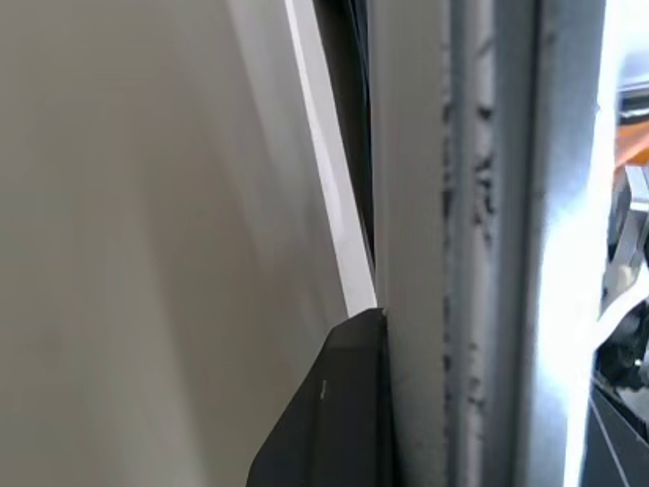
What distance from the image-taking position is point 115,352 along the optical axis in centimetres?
13.1

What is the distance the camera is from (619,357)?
1.010ft

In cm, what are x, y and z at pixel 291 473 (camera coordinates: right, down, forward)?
(-0.3, 2.4, 6.3)

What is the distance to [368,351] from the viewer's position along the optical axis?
0.243 ft

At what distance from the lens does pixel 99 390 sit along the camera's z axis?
12.5 cm

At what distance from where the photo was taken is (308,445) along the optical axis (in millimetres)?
65

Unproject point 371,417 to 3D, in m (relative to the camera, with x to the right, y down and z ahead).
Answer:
(0.005, 0.018, 0.065)

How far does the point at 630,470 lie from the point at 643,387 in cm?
28.4

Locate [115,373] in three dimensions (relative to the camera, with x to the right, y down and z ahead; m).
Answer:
(-0.043, 0.027, 0.129)

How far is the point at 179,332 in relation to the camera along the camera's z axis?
0.476 feet

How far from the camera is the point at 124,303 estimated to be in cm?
13.5

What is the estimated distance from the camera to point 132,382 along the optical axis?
5.20 inches

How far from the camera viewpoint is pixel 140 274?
0.462 ft
